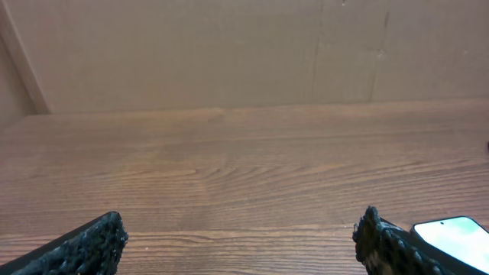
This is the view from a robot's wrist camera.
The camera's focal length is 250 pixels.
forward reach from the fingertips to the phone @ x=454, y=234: 127 mm
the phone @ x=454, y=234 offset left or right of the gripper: 231 mm to the right
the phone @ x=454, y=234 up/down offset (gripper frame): 143 mm down
